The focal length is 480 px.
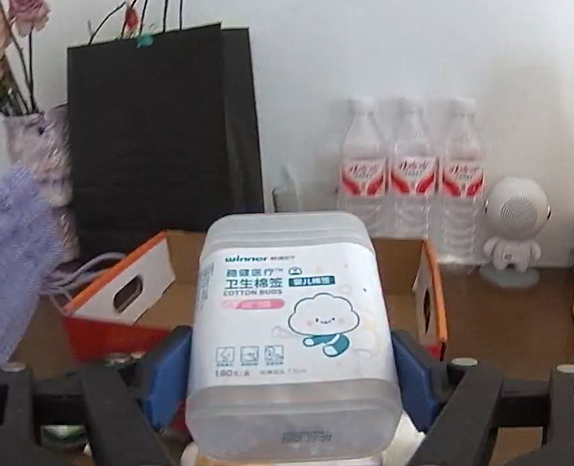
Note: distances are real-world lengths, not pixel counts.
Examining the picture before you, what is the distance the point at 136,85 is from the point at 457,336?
1.555 ft

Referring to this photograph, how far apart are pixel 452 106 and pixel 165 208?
37.7cm

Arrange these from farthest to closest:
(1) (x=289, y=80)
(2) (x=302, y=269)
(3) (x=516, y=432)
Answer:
(1) (x=289, y=80), (3) (x=516, y=432), (2) (x=302, y=269)

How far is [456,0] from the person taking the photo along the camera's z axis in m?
0.526

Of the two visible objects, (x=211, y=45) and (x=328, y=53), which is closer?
(x=211, y=45)

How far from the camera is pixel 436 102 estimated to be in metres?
0.562

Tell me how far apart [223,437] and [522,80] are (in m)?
0.580

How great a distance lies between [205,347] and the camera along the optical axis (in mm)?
121

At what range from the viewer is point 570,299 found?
0.500 metres

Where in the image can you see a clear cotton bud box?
[292,326]

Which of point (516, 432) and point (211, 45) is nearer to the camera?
point (516, 432)

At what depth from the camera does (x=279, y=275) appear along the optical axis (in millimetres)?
135

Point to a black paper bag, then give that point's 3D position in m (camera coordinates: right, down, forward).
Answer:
[163,133], at (-0.152, -0.122, 0.568)

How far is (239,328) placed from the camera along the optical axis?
0.123 metres

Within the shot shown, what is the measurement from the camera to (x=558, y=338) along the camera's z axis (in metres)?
0.428

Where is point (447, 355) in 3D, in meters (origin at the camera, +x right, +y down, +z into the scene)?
(0.151, 0.116, 0.427)

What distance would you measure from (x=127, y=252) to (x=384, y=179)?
13.89 inches

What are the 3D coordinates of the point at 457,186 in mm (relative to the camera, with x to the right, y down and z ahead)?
(204, -55, 548)

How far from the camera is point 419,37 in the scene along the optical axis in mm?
554
